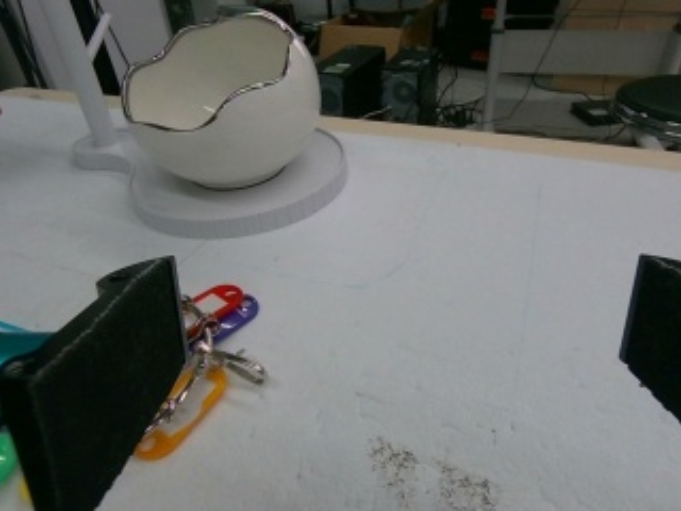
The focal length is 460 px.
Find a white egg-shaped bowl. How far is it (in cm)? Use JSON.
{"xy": [216, 135], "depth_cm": 27.6}
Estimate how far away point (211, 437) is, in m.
0.190
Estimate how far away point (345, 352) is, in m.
0.222
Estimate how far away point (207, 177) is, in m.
0.306
